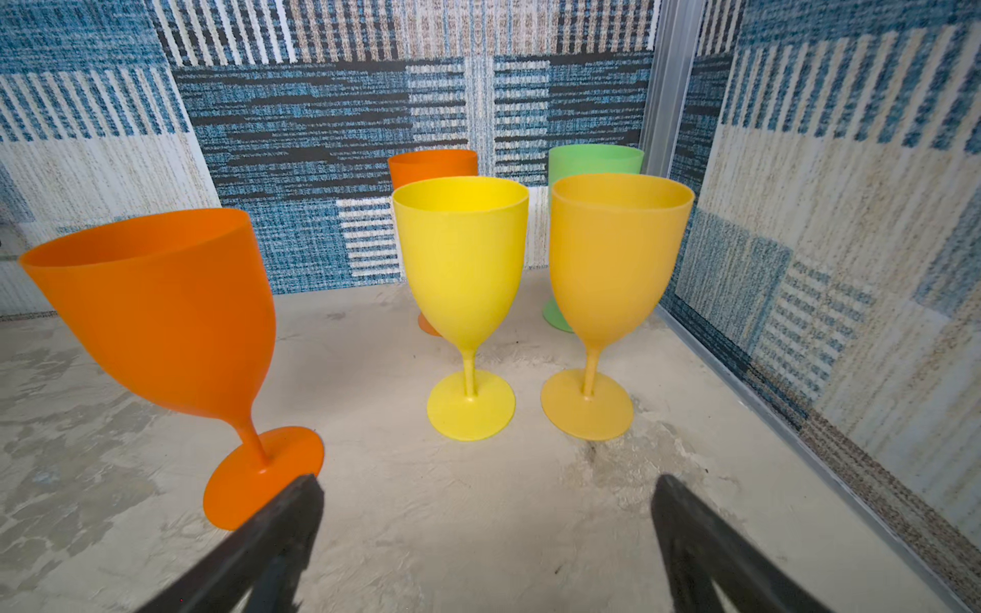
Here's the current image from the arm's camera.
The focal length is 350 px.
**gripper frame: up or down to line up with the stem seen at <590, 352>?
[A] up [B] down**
B

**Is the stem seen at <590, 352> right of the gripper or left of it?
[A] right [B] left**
A

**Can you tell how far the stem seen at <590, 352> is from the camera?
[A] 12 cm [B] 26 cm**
B

